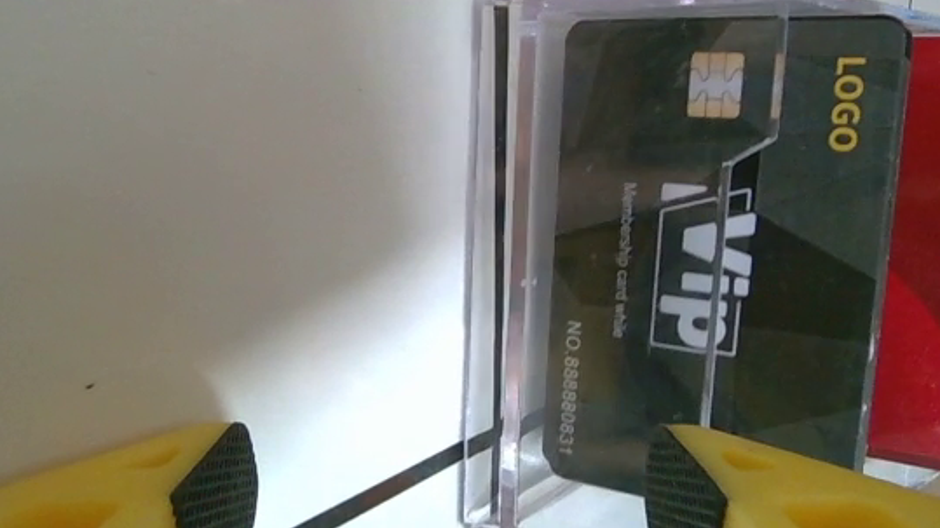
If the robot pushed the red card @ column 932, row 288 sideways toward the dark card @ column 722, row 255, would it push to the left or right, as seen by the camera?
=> left
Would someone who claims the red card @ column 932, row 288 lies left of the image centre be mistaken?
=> yes
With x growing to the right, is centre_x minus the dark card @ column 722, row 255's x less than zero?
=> yes
